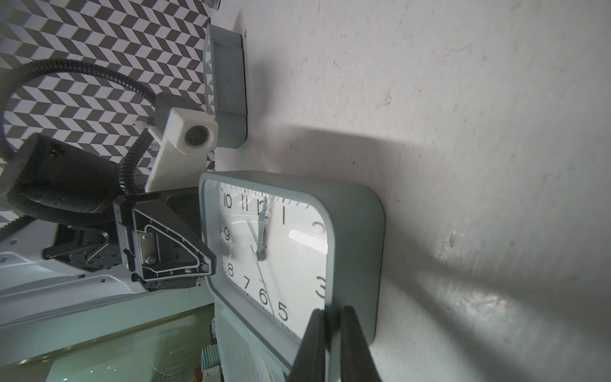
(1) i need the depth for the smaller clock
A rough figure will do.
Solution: Approx. 15 cm.
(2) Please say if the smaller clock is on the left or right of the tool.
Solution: Left.
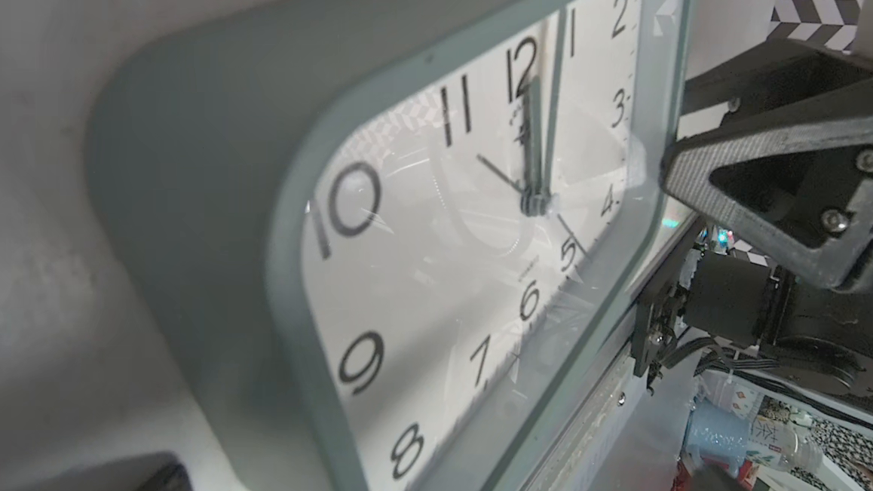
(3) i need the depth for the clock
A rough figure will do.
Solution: Approx. 9 cm.
